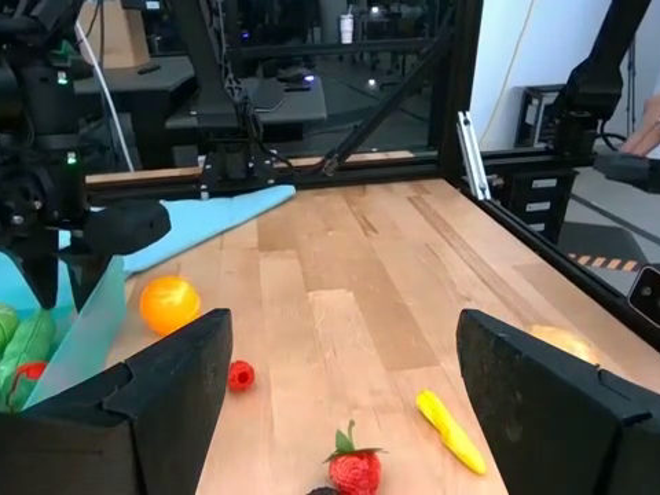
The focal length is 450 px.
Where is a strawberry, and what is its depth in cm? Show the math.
Position in the image: (355, 466)
Edges: (330, 456), (378, 458)
Size in the image = sqrt((378 - 330)^2 + (458 - 456)^2) = 48 px
Actual size: about 2.9 cm
Distance from the camera = focal length * actual size / size in the image = 450 * 2.9 / 48 = 27.2 cm
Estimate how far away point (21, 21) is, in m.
0.286
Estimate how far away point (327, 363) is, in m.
0.381
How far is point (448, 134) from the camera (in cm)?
74.1
